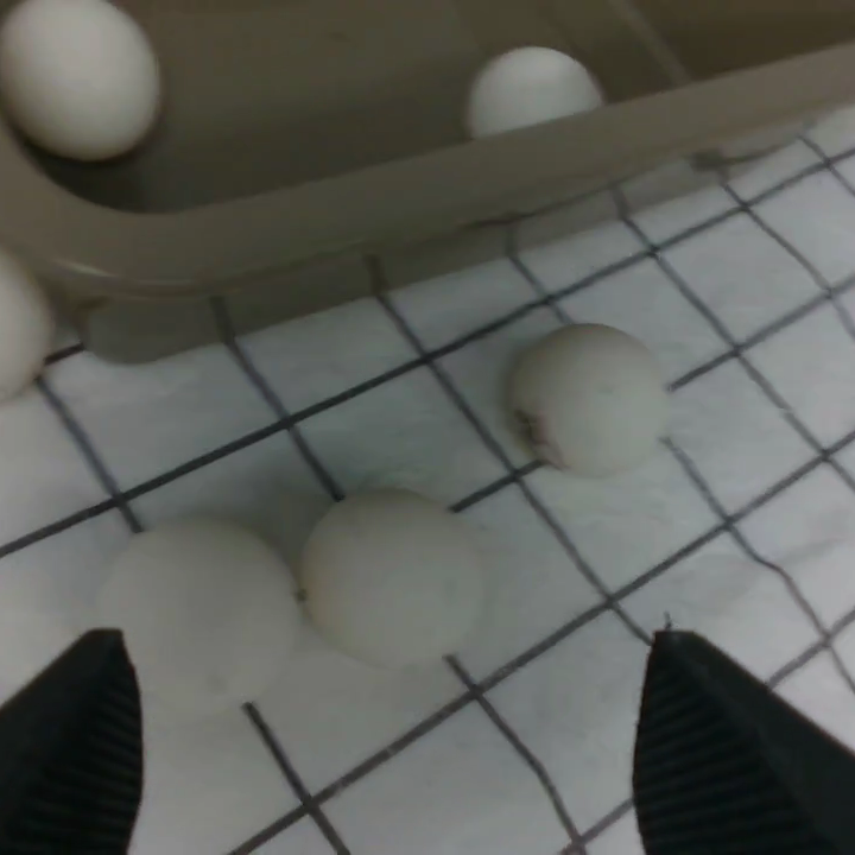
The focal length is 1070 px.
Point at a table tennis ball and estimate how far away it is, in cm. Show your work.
Location: (390, 553)
Edges: (304, 590), (481, 566)
Size in pixels = sqrt((481 - 304)^2 + (590 - 566)^2) = 179 px
Physical size: about 4.0 cm
Depth = focal length * physical size / size in pixels = 1070 * 4.0 / 179 = 23.9 cm
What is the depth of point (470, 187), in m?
0.208
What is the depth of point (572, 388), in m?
0.266
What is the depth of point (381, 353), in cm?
29.3
